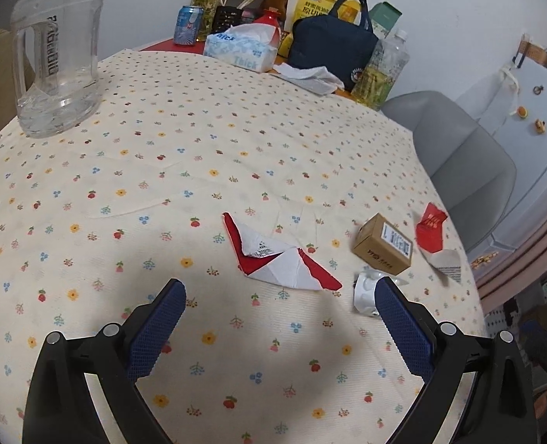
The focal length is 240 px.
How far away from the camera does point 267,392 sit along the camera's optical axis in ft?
0.356

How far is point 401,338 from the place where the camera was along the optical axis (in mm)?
77

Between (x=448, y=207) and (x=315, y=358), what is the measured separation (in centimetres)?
60.3

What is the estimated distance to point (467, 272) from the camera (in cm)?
23.5

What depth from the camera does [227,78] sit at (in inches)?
13.79

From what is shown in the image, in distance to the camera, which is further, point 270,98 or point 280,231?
point 270,98

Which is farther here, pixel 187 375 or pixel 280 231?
pixel 280 231

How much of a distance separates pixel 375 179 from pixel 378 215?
0.117 m

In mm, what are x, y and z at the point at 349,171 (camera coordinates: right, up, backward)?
(92, 60, -272)

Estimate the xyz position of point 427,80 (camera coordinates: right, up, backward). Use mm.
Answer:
(681, 621, -754)

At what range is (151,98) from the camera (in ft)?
0.816

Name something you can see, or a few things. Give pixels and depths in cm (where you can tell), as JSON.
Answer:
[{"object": "white blister pack", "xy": [364, 295], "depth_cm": 16.4}, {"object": "flowered tablecloth", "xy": [202, 152], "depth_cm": 21.1}, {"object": "red packet", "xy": [432, 229], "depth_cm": 24.8}, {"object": "clear water jug", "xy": [58, 55]}, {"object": "small brown cardboard box", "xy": [383, 245], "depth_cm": 17.1}]

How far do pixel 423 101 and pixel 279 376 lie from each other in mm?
761

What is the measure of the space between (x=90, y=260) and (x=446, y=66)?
126.1 centimetres

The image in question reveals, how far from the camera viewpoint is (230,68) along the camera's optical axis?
0.387 meters

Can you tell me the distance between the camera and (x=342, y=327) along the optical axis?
0.148 m

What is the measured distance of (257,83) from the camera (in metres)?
0.369

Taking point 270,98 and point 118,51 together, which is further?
point 118,51
